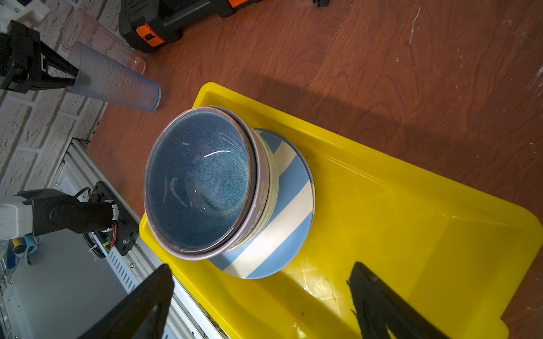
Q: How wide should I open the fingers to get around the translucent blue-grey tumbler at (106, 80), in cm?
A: My estimate is 7.7cm.
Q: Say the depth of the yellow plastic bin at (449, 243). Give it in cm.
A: The yellow plastic bin at (449, 243) sits about 20.8cm away.
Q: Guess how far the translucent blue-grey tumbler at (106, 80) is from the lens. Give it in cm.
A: Around 36.1cm.
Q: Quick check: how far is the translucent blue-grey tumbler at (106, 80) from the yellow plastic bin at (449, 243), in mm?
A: Approximately 571mm.
